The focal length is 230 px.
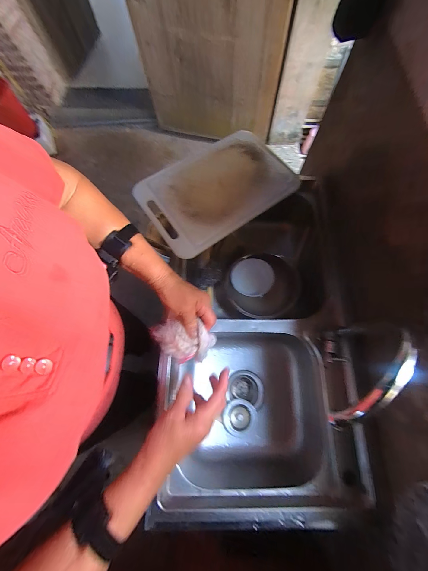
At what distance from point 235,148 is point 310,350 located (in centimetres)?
60.8

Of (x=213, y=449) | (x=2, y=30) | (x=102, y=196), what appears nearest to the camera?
(x=102, y=196)

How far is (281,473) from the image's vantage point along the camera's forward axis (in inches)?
22.18

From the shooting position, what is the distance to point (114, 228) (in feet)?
1.265

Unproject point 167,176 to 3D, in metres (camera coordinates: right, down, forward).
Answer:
(-0.131, -0.319, 0.656)

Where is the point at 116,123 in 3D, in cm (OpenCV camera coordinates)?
(-74.0, -125.6, 173.9)

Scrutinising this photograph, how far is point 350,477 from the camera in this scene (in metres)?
0.476

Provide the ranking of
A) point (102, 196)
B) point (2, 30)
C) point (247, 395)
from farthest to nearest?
point (2, 30), point (247, 395), point (102, 196)

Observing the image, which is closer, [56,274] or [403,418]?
[56,274]

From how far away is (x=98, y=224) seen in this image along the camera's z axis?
1.223 ft

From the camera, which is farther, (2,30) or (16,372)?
(2,30)

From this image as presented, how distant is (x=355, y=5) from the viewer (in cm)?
44.1

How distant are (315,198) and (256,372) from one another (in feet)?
1.787

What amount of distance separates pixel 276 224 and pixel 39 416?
2.509ft

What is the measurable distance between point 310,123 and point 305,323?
1.776 m

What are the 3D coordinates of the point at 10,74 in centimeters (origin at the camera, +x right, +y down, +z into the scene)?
(-127.8, -134.1, 144.5)

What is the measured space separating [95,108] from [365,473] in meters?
2.411

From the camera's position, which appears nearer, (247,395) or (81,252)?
(81,252)

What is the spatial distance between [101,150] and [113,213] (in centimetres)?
186.6

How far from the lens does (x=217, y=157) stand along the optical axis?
2.208 ft

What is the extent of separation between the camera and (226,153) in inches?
26.57

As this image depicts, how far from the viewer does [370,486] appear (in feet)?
1.496

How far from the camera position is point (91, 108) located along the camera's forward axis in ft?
5.565
